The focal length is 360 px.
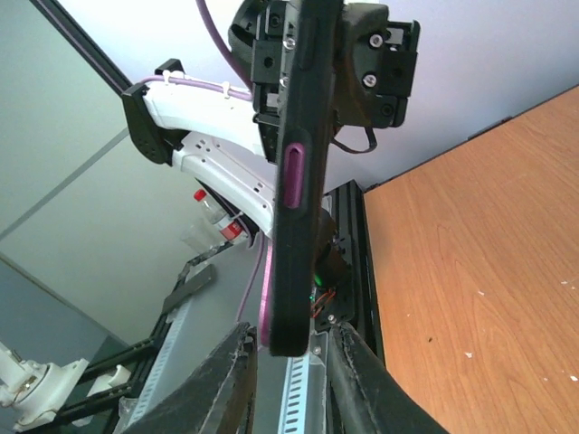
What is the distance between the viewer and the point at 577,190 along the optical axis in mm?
449

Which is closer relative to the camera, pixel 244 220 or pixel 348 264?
pixel 348 264

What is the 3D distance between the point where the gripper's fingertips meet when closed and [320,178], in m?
0.045

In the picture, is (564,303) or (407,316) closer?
(564,303)

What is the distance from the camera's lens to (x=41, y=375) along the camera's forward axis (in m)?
0.833

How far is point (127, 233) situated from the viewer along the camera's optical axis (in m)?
1.159

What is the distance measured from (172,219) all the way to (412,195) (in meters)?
0.741

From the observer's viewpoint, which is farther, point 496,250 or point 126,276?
point 126,276

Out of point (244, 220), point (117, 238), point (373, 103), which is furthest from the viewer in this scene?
point (117, 238)

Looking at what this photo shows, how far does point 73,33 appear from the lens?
688 millimetres

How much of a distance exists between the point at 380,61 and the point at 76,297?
5.019 feet

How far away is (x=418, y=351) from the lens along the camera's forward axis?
42.1 cm

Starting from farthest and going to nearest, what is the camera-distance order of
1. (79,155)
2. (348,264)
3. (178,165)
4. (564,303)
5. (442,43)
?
1. (79,155)
2. (442,43)
3. (348,264)
4. (178,165)
5. (564,303)

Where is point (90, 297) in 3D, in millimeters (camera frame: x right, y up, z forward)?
(-778, -323, 1371)

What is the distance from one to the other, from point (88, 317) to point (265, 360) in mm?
1200

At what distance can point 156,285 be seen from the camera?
1.276m

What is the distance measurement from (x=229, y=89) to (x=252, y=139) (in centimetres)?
7.1

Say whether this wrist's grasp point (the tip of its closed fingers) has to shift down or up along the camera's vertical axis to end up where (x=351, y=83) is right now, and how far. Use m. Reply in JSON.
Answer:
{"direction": "up", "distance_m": 0.095}

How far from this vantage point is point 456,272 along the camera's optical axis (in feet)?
1.542

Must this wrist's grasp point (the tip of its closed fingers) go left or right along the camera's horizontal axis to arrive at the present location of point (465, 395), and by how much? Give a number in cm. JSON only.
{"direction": "right", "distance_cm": 17.7}

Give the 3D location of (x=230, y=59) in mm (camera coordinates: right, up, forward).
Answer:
(-54, 144, 324)

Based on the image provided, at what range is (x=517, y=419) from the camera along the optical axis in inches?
12.40

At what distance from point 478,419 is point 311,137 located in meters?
0.361

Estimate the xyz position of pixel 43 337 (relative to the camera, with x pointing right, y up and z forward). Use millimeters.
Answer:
(-1767, -882, 2520)

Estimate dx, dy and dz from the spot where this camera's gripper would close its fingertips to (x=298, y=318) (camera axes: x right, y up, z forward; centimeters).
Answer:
(0.1, 0.4, 0.1)

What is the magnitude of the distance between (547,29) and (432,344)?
601 mm

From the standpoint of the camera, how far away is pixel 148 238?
1155mm
